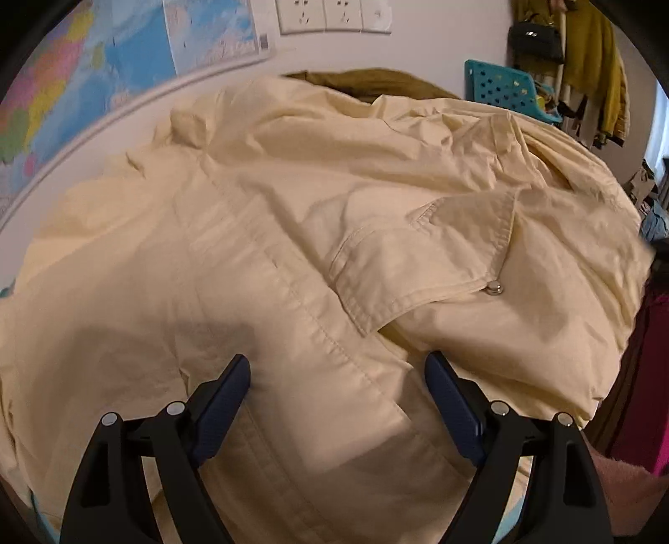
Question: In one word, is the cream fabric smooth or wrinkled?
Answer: Wrinkled

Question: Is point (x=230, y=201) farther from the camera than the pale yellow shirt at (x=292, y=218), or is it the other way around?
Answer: Point (x=230, y=201).

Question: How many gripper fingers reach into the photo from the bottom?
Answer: Two gripper fingers are visible.

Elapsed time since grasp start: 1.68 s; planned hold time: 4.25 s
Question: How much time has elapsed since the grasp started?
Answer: 1.68 s

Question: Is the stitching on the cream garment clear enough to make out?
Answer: Yes, the stitching lines on the fabric can be made out.

